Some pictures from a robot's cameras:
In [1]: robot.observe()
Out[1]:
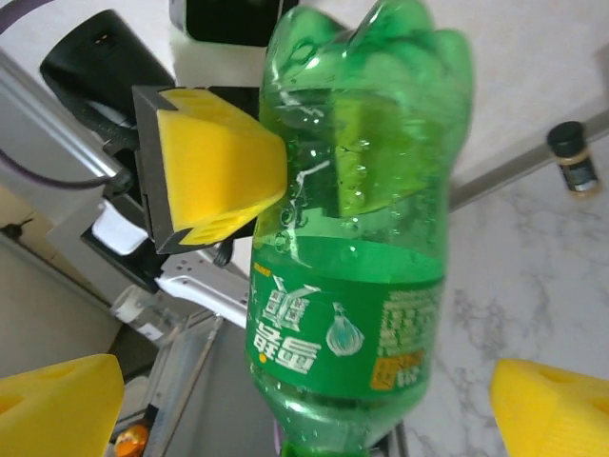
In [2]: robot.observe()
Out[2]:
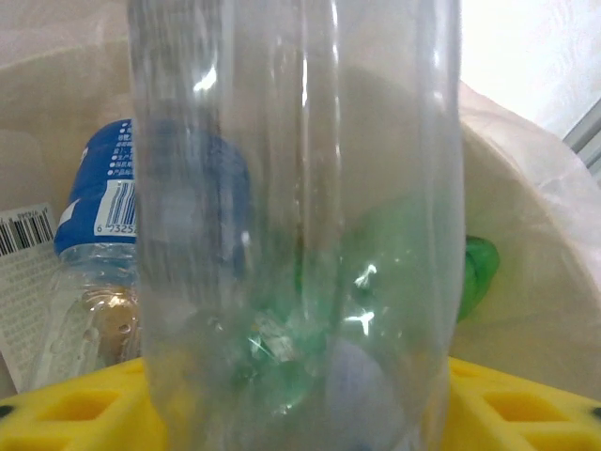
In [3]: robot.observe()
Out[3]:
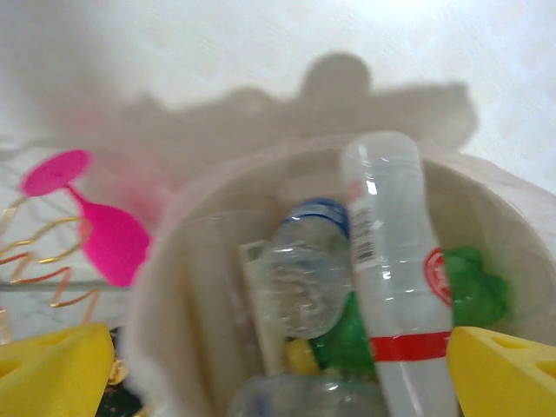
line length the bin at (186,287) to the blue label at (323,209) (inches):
5.0
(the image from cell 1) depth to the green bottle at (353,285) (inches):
3.6
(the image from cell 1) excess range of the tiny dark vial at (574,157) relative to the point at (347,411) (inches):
14.2
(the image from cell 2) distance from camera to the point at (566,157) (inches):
5.8
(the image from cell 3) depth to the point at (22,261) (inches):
24.8
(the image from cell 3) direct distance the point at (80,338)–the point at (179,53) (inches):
11.7
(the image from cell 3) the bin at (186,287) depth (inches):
11.0
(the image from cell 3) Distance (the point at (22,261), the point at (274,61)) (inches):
24.2
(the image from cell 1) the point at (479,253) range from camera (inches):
21.4
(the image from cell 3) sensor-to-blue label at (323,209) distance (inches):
10.3
